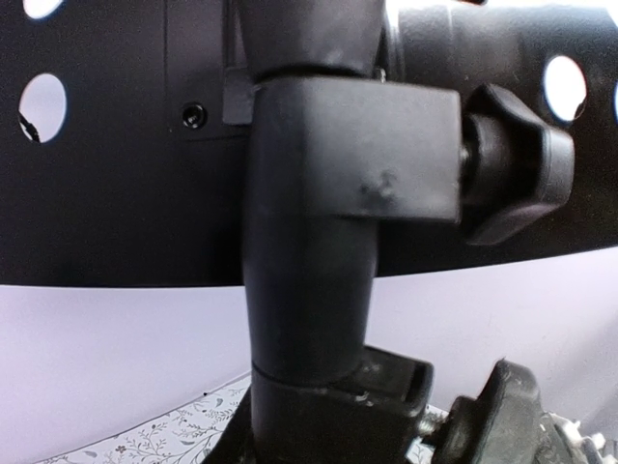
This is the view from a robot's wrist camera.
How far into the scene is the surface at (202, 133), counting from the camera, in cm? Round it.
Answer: roughly 7 centimetres
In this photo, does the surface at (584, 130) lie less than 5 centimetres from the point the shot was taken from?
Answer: no
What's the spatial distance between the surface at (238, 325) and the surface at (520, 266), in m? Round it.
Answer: roughly 0.55 metres
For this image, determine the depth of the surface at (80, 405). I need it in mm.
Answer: roughly 403 millimetres
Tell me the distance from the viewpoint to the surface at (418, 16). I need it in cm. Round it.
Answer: roughly 7 centimetres
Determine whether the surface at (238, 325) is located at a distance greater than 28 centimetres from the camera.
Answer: yes
